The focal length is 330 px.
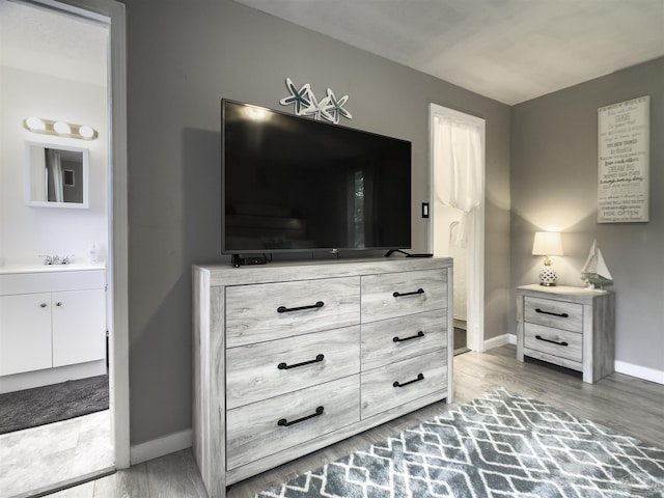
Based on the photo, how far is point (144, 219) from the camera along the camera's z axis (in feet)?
5.52

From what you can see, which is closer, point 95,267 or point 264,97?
point 264,97

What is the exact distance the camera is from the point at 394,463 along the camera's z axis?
1.60m

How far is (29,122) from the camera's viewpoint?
274 centimetres

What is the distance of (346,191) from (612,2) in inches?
74.1

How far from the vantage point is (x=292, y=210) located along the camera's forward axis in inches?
71.0

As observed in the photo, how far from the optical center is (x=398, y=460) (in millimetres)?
1626

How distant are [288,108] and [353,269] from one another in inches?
44.2

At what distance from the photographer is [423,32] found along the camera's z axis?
2.21 m

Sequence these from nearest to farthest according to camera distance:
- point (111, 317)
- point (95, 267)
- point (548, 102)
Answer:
1. point (111, 317)
2. point (95, 267)
3. point (548, 102)

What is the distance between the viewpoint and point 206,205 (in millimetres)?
1850

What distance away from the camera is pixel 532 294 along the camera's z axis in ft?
9.59

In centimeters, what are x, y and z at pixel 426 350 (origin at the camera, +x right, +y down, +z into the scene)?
(60, 64, 210)

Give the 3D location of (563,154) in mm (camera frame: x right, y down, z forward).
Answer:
(2163, -885, 3109)

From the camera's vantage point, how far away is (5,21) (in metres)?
2.03

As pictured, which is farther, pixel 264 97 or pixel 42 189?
pixel 42 189

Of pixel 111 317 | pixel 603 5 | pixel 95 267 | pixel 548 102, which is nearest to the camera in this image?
pixel 111 317

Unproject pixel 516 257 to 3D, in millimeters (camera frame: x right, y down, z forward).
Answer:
(1909, 91, 3455)

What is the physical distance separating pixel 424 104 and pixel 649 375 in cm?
279

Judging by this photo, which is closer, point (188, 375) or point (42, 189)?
point (188, 375)

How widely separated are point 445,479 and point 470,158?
259 cm

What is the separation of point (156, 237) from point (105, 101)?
2258 mm

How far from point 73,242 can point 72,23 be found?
1.75m
